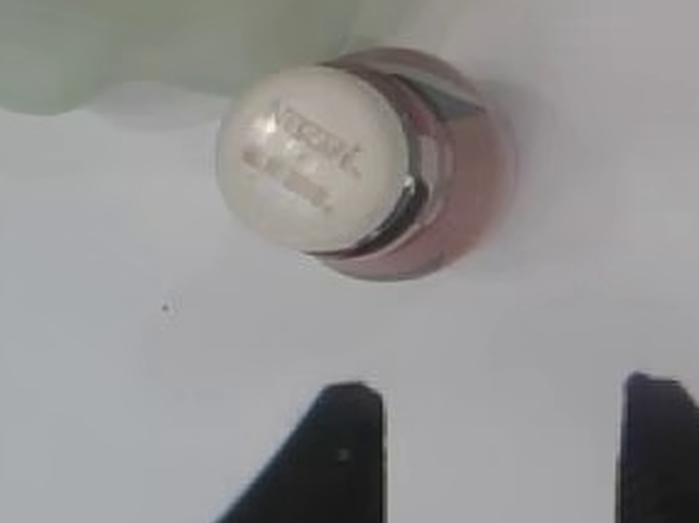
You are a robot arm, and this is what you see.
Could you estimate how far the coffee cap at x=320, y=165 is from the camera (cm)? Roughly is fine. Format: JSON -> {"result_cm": 20}
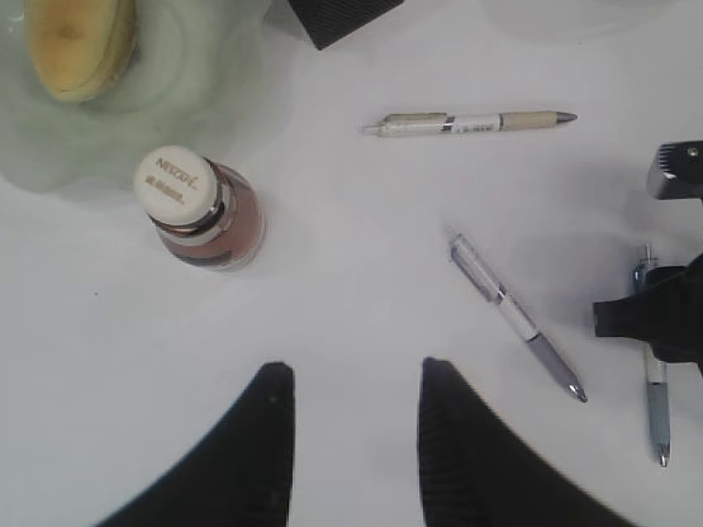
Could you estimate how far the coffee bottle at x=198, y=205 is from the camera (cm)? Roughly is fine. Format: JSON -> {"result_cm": 25}
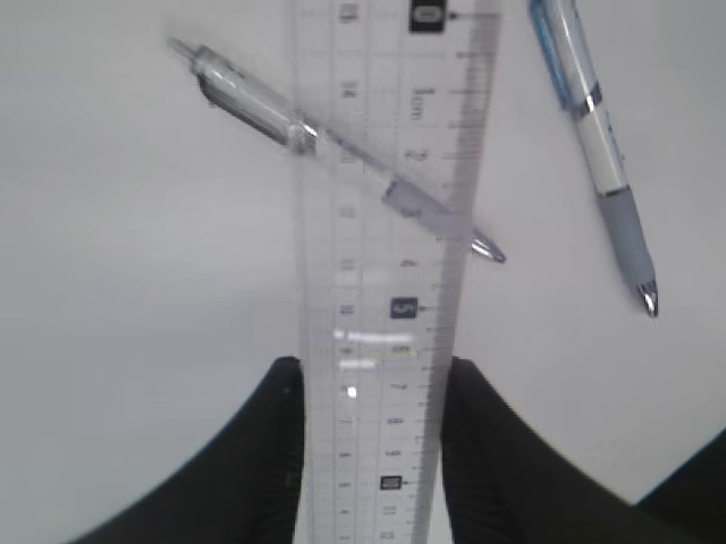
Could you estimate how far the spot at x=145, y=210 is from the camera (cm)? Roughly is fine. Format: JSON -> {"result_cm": 22}
